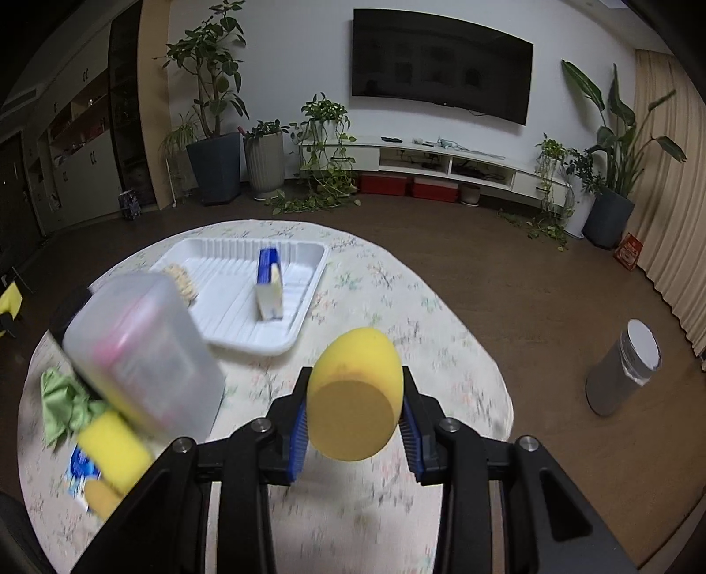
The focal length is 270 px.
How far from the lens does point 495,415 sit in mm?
213

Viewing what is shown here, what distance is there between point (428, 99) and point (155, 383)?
2140 millimetres

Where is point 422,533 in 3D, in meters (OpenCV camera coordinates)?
(0.051, 0.168, 0.144)

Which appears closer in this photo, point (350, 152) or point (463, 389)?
point (463, 389)

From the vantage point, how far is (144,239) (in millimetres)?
1507

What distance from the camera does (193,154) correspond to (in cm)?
148.2

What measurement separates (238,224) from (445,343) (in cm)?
44.6

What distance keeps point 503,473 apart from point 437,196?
205.3 cm

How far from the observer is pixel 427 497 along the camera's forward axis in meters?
0.166

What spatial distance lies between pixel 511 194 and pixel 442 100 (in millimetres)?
963

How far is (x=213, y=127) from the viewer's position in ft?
5.036

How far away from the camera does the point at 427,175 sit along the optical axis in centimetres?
168.5

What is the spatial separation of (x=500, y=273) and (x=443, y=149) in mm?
1003

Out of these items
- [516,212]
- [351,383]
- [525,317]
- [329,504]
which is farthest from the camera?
[516,212]

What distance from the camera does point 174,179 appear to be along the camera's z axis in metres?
1.861

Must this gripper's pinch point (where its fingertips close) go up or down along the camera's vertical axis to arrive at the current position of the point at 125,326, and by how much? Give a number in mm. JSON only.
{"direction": "up", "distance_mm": 25}

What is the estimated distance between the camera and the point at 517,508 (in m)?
0.045

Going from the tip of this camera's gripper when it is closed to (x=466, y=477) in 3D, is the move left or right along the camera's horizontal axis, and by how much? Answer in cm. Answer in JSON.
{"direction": "right", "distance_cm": 2.6}

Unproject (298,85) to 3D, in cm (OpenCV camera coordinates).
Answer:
(-40.9, -161.6, 146.2)

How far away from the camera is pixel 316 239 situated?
43.9 centimetres

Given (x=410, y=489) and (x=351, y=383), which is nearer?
(x=351, y=383)

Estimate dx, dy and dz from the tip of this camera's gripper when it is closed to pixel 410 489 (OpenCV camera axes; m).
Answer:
(0.043, 0.105, 0.043)

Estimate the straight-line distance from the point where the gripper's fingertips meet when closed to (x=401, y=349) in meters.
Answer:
0.156

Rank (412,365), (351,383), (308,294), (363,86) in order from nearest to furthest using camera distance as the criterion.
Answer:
(351,383), (412,365), (308,294), (363,86)

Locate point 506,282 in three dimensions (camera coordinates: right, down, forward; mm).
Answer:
(742, -117, 1165)

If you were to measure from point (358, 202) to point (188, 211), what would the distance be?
1.371 m

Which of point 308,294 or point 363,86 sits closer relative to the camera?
point 308,294
